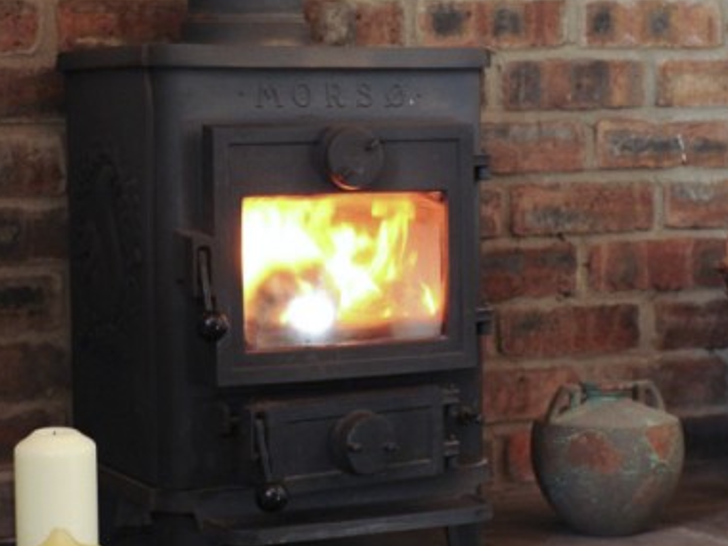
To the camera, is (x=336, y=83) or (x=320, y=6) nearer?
(x=336, y=83)

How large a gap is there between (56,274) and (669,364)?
105 cm

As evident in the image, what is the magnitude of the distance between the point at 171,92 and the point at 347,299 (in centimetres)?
35

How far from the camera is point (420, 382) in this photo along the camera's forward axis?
2546mm

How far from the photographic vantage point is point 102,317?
262cm

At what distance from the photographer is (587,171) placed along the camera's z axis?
3142 millimetres

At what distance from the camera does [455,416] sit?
100 inches

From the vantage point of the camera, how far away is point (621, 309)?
3.18 m

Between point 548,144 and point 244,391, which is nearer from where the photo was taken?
point 244,391

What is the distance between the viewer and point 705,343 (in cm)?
325

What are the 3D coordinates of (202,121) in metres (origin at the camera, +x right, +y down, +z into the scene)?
(-0.20, -0.19, 2.41)

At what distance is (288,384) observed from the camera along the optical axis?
244 cm

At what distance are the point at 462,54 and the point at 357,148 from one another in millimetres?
223

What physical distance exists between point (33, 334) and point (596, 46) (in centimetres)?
103

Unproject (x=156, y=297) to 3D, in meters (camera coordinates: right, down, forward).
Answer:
(-0.26, 0.03, 2.43)

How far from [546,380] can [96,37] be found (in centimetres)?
92

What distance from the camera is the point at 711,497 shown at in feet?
9.87

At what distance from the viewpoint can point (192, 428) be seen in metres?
2.42

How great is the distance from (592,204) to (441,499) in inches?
30.3

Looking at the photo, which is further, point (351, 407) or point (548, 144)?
point (548, 144)

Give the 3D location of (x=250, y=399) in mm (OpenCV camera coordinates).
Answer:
(-143, 158, 2438)
